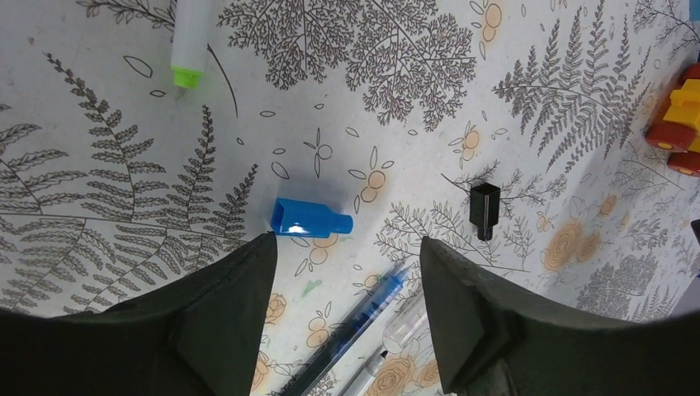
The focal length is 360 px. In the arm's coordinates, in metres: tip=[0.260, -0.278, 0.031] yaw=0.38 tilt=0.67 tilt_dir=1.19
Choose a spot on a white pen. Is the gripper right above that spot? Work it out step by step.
White pen: at (366, 375)
Spot straight below the gripper: (334, 235)
Offset right in the picture ≈ 0.023 m
Offset up in the picture ≈ -0.105 m
Picture right, in the arm's axes = (cos(yaw), sin(yaw)) = (cos(0.38), sin(0.38)) = (0.929, 0.371)
Picture up, in the arm's axes = (-sin(yaw), cos(yaw)) = (-0.371, 0.929)
Move = offset right * picture right + offset up * picture up = 0.023 * (0.929, 0.371) + (-0.105) * (-0.371, 0.929) = (0.060, -0.089) m
Goal = tip + move = (0.260, -0.278) + (0.060, -0.089) = (0.320, -0.367) m
Distance to move = sqrt(0.060^2 + (-0.089)^2) = 0.107 m
Lined up (within 0.02 m)? 0.107 >= 0.02, so no
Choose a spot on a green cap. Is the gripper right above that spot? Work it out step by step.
Green cap: at (188, 76)
Spot straight below the gripper: (334, 235)
Offset right in the picture ≈ -0.049 m
Offset up in the picture ≈ 0.068 m
Picture right, in the arm's axes = (cos(yaw), sin(yaw)) = (cos(0.38), sin(0.38)) = (0.929, 0.371)
Picture up, in the arm's axes = (-sin(yaw), cos(yaw)) = (-0.371, 0.929)
Move = offset right * picture right + offset up * picture up = -0.049 * (0.929, 0.371) + 0.068 * (-0.371, 0.929) = (-0.071, 0.045) m
Goal = tip + move = (0.260, -0.278) + (-0.071, 0.045) = (0.189, -0.233) m
Distance to move = sqrt((-0.071)^2 + 0.045^2) = 0.084 m
Lined up (within 0.02 m)? 0.084 >= 0.02, so no
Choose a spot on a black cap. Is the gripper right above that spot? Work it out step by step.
Black cap: at (484, 200)
Spot straight below the gripper: (334, 235)
Offset right in the picture ≈ 0.092 m
Offset up in the picture ≈ 0.000 m
Picture right, in the arm's axes = (cos(yaw), sin(yaw)) = (cos(0.38), sin(0.38)) = (0.929, 0.371)
Picture up, in the arm's axes = (-sin(yaw), cos(yaw)) = (-0.371, 0.929)
Move = offset right * picture right + offset up * picture up = 0.092 * (0.929, 0.371) + 0.000 * (-0.371, 0.929) = (0.085, 0.034) m
Goal = tip + move = (0.260, -0.278) + (0.085, 0.034) = (0.345, -0.244) m
Distance to move = sqrt(0.085^2 + 0.034^2) = 0.092 m
Lined up (within 0.02 m)? 0.092 >= 0.02, so no
